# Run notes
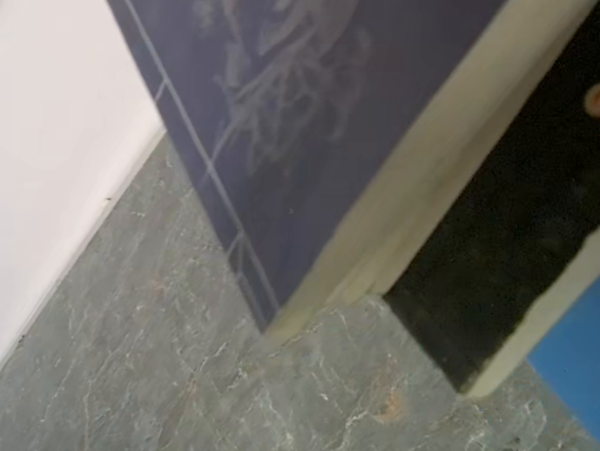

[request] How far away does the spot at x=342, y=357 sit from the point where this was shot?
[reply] 14.1 in
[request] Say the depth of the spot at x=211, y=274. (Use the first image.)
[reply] 17.9 in
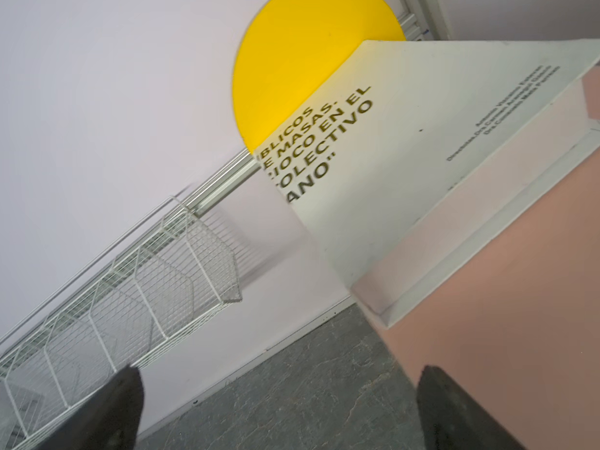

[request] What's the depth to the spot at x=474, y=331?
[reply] 6.3 in
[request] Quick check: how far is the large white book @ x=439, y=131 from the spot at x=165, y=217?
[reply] 18.5 in
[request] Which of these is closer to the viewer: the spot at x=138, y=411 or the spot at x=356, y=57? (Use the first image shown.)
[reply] the spot at x=356, y=57
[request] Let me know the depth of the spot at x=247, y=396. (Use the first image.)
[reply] 16.1 in
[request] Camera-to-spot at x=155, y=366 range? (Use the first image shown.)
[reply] 19.3 in
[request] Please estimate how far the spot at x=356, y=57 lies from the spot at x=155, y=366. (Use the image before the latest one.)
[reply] 17.0 in
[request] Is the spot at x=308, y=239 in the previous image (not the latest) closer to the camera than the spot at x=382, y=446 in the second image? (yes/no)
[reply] yes
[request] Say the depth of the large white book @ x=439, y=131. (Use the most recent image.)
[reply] 7.3 in
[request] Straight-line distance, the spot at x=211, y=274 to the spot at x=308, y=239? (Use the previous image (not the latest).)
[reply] 13.9 in
